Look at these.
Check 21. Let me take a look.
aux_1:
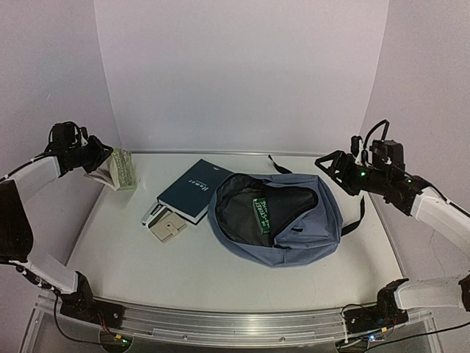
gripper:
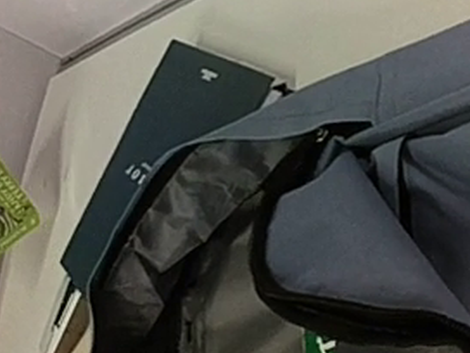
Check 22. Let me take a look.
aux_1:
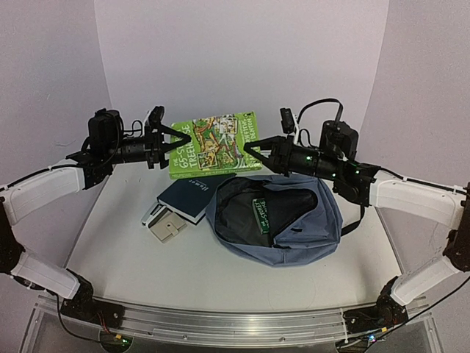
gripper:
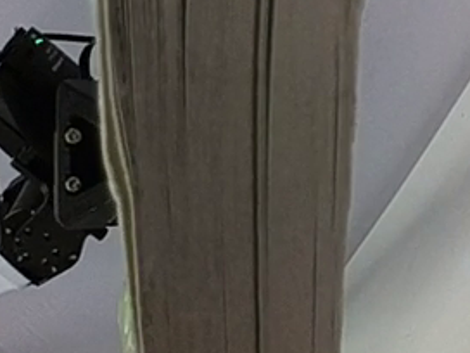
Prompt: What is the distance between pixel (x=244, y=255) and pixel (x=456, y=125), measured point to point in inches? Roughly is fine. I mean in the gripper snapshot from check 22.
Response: 27 in

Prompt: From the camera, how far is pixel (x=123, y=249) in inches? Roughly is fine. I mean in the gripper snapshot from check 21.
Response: 17 in

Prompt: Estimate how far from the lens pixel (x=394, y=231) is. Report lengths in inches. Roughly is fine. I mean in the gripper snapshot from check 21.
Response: 10 in

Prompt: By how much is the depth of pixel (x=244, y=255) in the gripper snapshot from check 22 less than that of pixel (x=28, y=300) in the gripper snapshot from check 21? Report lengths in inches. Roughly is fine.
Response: 27 in

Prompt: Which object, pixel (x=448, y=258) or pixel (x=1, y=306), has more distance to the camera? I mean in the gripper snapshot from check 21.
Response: Pixel (x=1, y=306)

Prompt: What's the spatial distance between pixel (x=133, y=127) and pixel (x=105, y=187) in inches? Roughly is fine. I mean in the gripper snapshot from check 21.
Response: 3 in

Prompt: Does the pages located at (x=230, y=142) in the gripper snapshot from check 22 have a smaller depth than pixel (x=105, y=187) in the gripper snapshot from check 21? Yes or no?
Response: Yes

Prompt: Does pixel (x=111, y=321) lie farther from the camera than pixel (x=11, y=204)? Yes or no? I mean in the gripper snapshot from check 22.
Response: Yes

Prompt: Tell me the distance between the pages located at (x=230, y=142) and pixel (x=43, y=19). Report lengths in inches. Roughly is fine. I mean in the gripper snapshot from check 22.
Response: 25 in

